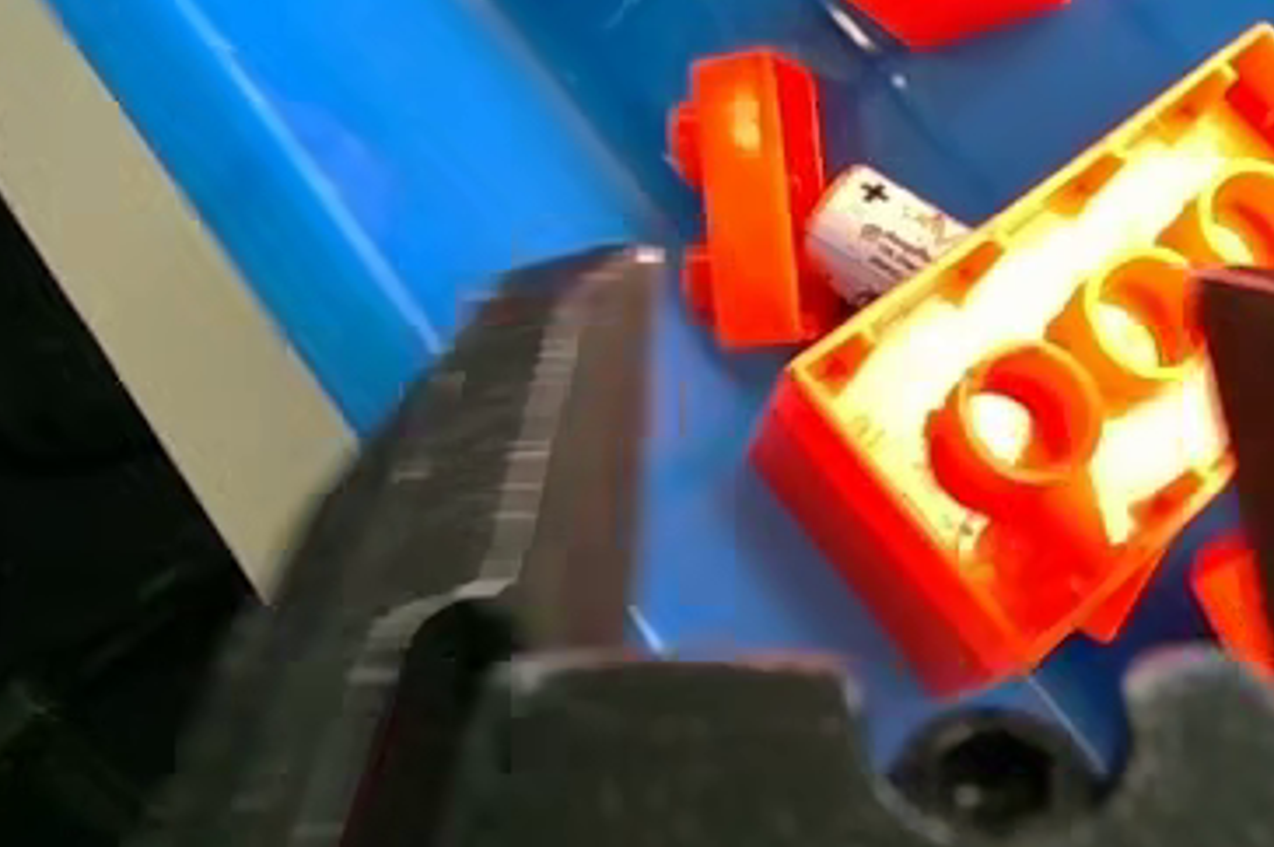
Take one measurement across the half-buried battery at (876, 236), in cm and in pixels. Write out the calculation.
True size ~ 1.3 cm
Edges: (836, 293), (909, 190)
Apparent size = sqrt((909 - 836)**2 + (293 - 190)**2) = 126 px
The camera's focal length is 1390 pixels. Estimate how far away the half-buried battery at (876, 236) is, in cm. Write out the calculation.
Distance = focal length * true size / apparent size = 1390 * 1.3 / 126 = 14.3 cm
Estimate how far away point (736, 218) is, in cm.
14.7
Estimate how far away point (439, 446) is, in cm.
7.5
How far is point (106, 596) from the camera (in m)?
0.299
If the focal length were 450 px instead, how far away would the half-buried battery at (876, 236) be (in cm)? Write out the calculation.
Distance = focal length * true size / apparent size = 450 * 1.3 / 126 = 4.6 cm
